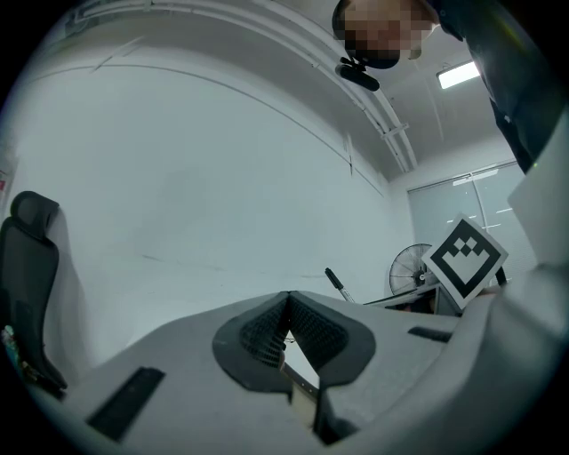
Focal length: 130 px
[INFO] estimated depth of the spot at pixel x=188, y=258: 0.459m
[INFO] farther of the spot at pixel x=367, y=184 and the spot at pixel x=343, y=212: the spot at pixel x=367, y=184
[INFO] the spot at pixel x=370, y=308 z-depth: 0.066m
